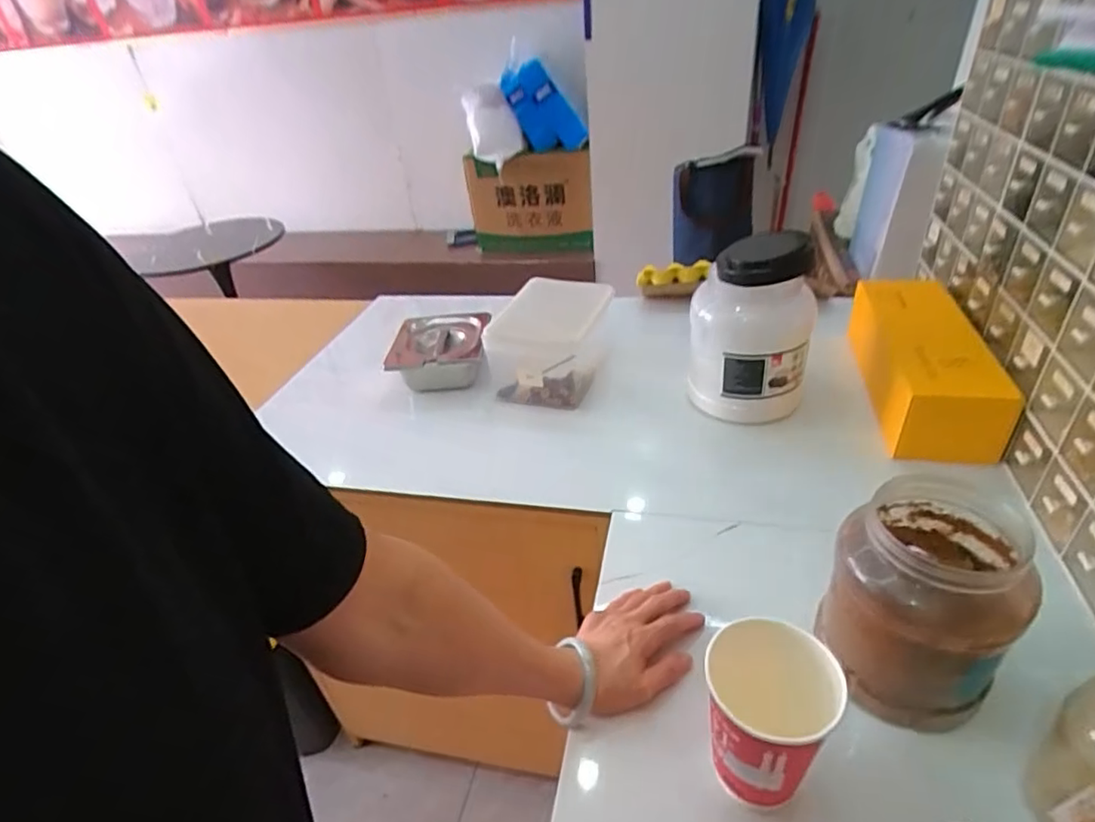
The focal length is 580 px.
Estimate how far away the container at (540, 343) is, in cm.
97.8
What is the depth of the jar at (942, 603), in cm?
48.4
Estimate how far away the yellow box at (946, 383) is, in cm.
81.6
